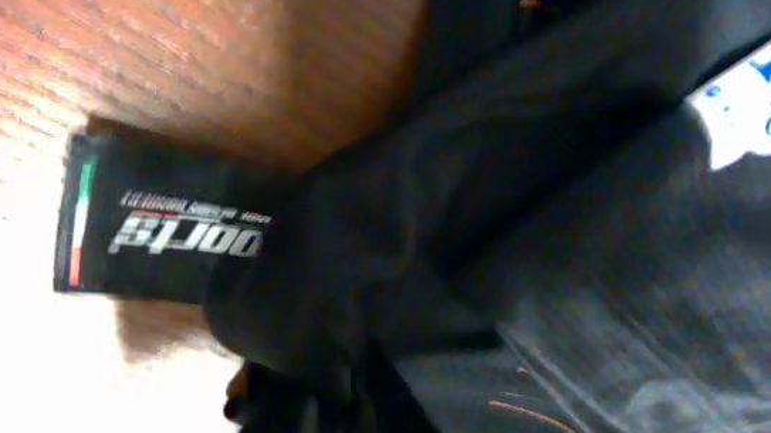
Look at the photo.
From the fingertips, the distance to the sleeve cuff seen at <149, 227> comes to 0.045 m.
